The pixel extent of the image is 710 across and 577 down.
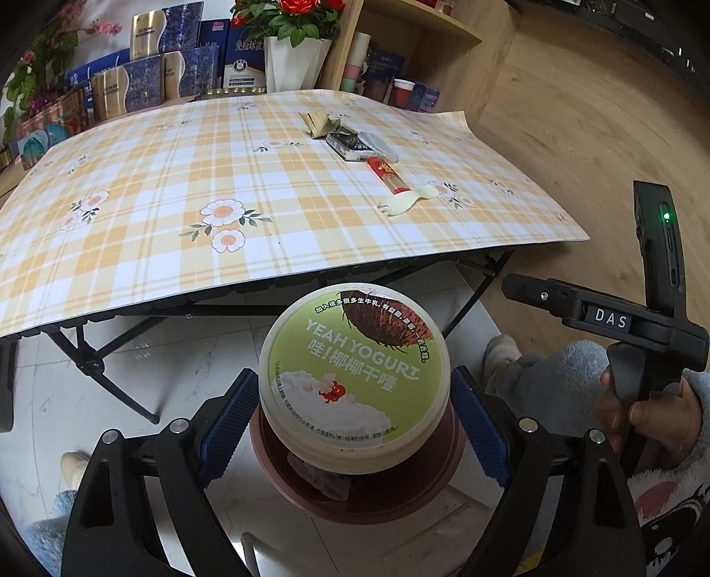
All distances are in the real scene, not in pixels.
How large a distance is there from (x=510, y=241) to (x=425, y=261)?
0.488ft

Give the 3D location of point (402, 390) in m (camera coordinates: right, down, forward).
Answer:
(0.019, 0.037, 0.100)

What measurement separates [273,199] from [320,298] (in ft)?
0.496

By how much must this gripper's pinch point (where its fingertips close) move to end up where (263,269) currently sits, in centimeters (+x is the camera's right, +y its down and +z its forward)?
(-6.1, -5.2, 4.9)

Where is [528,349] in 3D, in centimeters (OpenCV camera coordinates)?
(59.3, 18.5, 77.2)

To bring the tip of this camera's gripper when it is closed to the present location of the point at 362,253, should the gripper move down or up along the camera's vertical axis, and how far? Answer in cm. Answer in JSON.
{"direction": "up", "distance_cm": 6.7}

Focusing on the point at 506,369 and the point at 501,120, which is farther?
the point at 501,120

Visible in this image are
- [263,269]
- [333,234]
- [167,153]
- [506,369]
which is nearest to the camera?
[263,269]

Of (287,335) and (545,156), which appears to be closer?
(287,335)

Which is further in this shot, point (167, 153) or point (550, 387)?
point (550, 387)

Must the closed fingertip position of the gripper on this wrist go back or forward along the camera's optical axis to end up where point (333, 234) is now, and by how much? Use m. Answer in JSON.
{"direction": "forward", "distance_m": 0.088}

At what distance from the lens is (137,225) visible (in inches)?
6.90

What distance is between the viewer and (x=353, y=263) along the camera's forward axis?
0.667 feet

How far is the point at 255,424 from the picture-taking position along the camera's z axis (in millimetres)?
249

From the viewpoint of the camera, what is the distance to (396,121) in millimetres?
520

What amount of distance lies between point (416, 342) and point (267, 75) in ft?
2.482

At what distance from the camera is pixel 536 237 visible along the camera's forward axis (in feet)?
1.104

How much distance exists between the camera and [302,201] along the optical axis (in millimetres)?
238

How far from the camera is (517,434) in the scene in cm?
6.5

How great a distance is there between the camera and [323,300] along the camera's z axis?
0.123m

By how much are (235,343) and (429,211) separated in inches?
22.50

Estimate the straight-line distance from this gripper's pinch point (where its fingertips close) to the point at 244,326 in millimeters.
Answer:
624

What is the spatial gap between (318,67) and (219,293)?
2.254ft

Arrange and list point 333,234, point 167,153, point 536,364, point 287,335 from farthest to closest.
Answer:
point 536,364, point 167,153, point 333,234, point 287,335

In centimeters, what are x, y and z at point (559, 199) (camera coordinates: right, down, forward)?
(58.8, -27.2, 57.9)

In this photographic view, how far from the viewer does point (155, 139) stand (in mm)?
279

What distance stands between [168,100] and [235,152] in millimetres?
628
